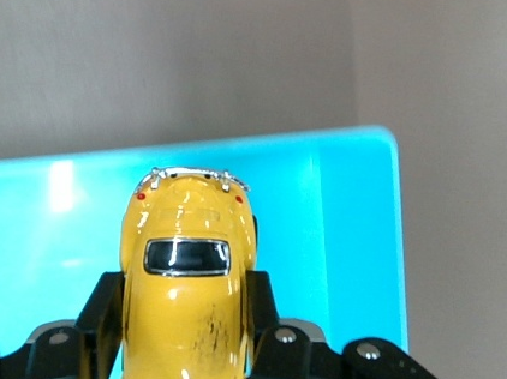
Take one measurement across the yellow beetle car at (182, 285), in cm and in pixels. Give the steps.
Actual size: about 3.7 cm
Edges: (124, 285), (245, 287)
Size in the image = sqrt((245 - 124)^2 + (287 - 285)^2) = 121 px
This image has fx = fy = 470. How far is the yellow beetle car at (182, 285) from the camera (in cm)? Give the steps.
Distance from the camera = focal length * actual size / size in the image = 470 * 3.7 / 121 = 14.4 cm
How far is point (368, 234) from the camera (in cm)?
29.8
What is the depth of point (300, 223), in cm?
36.5
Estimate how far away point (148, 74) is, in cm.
34.6
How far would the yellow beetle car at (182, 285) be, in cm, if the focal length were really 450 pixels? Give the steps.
Distance from the camera = focal length * actual size / size in the image = 450 * 3.7 / 121 = 13.8 cm
